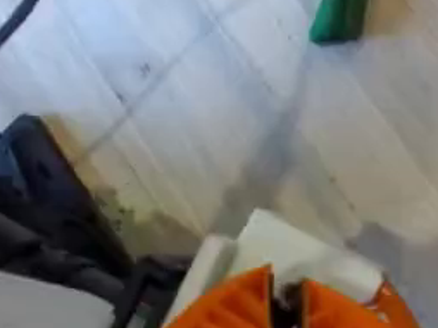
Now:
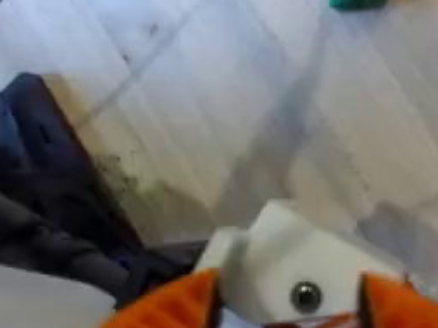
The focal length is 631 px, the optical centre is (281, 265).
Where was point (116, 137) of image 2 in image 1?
[112, 171]
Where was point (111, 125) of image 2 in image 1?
[107, 160]
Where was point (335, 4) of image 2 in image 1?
[314, 38]
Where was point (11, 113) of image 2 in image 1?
[11, 151]
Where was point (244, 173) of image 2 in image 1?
[235, 199]
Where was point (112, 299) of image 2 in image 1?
[111, 306]
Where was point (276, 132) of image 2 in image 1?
[264, 159]
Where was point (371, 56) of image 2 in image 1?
[350, 84]
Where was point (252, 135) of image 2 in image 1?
[242, 163]
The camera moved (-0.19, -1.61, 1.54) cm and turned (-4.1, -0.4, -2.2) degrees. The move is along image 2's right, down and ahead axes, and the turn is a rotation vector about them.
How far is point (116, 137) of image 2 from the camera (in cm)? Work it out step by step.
In image 1: (112, 171)
Lens distortion: small
Corrected for the turn = (112, 171) rotated by (4.1, 0.4, 2.2) degrees = (119, 118)
Disparity in y = 118 - 137 = -19 px
Pixels from centre = 118 - 265 = -147 px
Depth = (focal length * move down - pixels from centre * move ahead) / disparity = (631 * (-1.61) - (-147) * 1.54) / (-19) = (-1015.91 - (-226.38)) / (-19) = -789.53 / (-19) = 41.6 cm
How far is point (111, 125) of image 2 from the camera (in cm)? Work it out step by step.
In image 1: (107, 160)
Lens distortion: small
Corrected for the turn = (107, 160) rotated by (4.1, 0.4, 2.2) degrees = (114, 107)
Disparity in y = 107 - 125 = -18 px
Pixels from centre = 107 - 265 = -158 px
Depth = (focal length * move down - pixels from centre * move ahead) / disparity = (631 * (-1.61) - (-158) * 1.54) / (-18) = (-1015.91 - (-243.32)) / (-18) = -772.59 / (-18) = 42.9 cm
